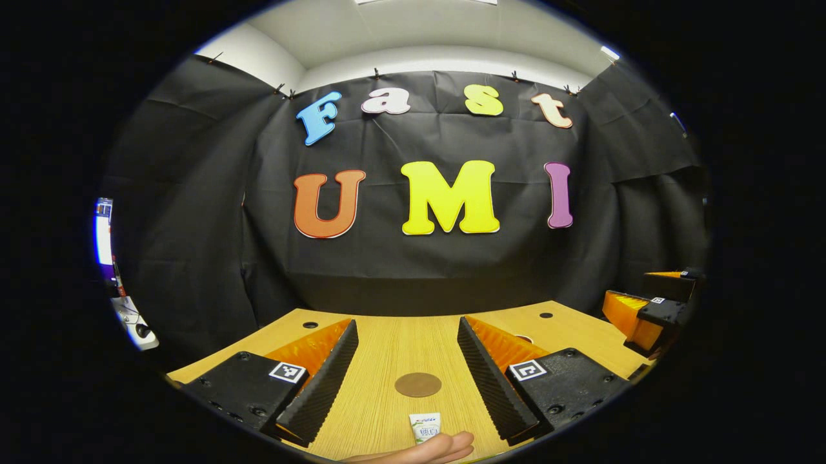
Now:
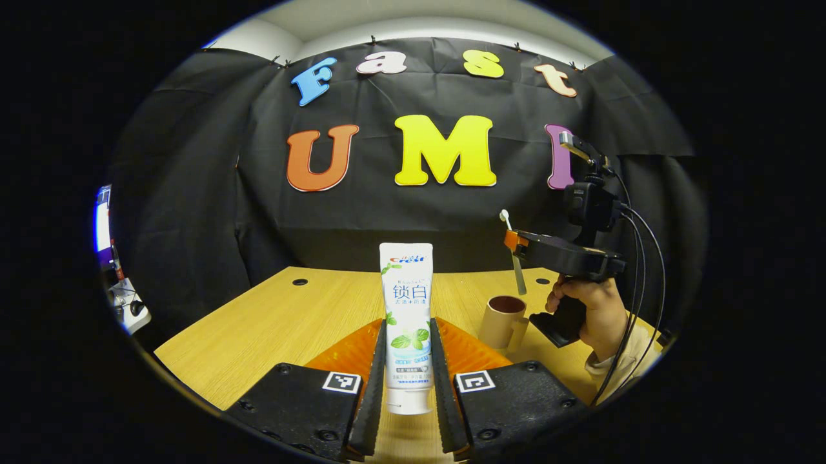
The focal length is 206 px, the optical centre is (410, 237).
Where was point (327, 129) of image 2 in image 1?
[334, 173]
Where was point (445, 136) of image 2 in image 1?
[450, 184]
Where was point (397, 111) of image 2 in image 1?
[402, 157]
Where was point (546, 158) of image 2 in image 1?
[546, 198]
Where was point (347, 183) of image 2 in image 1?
[355, 232]
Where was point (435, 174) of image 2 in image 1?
[442, 223]
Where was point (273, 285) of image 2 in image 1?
[283, 327]
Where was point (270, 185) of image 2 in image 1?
[277, 228]
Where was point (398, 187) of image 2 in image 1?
[405, 237]
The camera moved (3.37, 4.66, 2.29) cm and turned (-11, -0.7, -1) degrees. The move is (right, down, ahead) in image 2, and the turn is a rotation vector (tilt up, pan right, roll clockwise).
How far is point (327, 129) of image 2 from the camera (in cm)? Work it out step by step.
Same point in image 1: (334, 173)
Lens distortion: too large to triangulate
Depth ≈ 59.7 cm
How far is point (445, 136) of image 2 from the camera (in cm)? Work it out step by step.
Same point in image 1: (450, 184)
Lens distortion: too large to triangulate
Depth ≈ 60.2 cm
